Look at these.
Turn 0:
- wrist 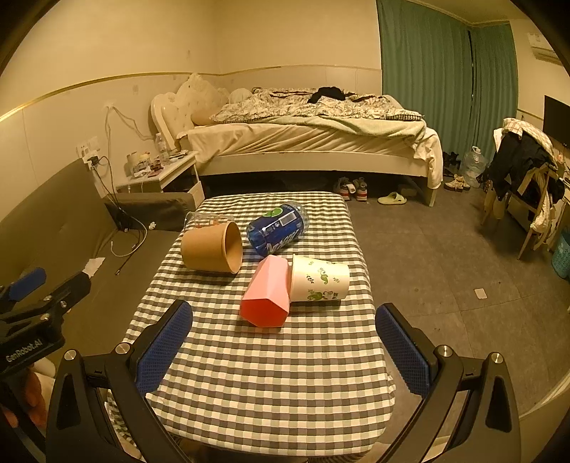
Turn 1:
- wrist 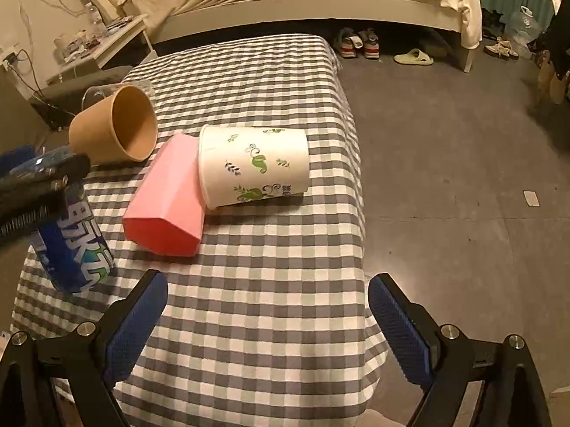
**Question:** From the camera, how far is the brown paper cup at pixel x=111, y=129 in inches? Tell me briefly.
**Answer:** Maybe 9.2 inches.

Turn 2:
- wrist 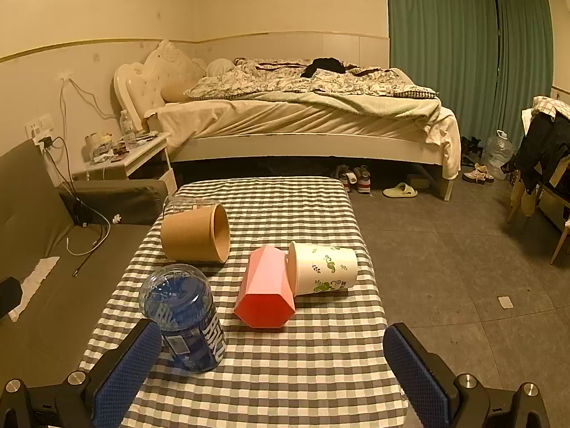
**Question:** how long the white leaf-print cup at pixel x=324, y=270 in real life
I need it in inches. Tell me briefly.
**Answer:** Roughly 3.5 inches.

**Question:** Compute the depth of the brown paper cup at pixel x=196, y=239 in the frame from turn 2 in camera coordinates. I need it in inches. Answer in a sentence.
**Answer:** The brown paper cup at pixel x=196, y=239 in the frame from turn 2 sits about 14.1 inches away.

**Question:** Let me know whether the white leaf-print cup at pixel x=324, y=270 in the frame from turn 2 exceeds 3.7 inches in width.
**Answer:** no

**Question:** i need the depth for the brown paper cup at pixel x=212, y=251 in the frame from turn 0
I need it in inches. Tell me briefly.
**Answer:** Looks like 12.9 inches.

